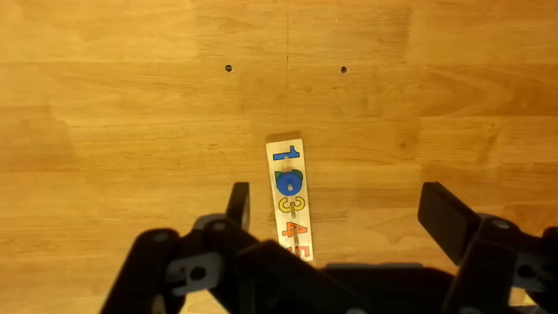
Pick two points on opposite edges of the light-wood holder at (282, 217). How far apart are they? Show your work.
Actual size ≈ 5.5 cm
Edge pixels: (273, 204), (308, 199)
Apparent size = √((308 − 273)² + (204 − 199)²) = 35 px
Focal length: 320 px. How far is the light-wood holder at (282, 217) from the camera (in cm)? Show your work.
Distance from the camera = focal length × actual size / apparent size = 320 × 5.5 / 35 = 50.3 cm
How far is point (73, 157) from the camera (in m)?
0.47
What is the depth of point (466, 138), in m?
0.49
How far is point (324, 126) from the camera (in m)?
0.47
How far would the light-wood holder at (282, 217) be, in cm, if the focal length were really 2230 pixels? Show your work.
Distance from the camera = focal length × actual size / apparent size = 2230 × 5.5 / 35 = 350.4 cm
